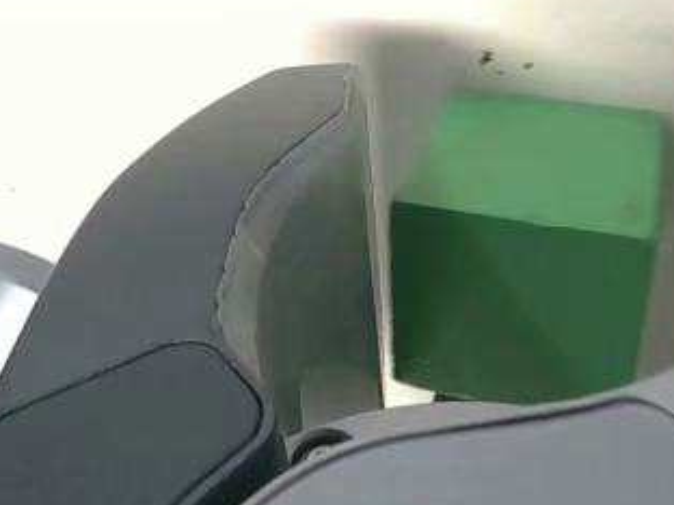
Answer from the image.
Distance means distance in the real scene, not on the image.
The direct distance between point [625, 57] and point [98, 29] works out to 11.0 cm.
From the lens, point [113, 428] is about 7.1 cm away.
Point [672, 214] sits 15.9 cm from the camera.
Measured from the camera, the farther of point [197, 342] and point [636, 149] is point [636, 149].
Measured in 3D, the distance from point [197, 342] to point [636, 149] is 8.7 cm.
From the lens, point [29, 87] is about 19.7 cm away.
